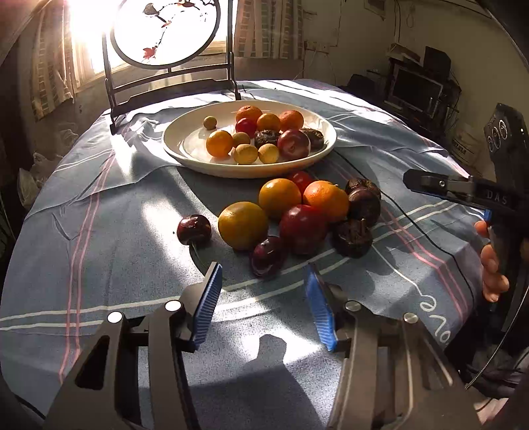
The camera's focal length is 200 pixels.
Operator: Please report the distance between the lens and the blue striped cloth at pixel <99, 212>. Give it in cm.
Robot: 19cm
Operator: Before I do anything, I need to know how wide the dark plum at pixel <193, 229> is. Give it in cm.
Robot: 3cm
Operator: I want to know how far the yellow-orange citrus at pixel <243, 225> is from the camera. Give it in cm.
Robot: 15cm
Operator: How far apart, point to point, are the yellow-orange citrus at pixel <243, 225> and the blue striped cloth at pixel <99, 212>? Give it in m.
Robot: 0.19m
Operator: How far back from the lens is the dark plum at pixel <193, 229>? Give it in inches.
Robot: 6in
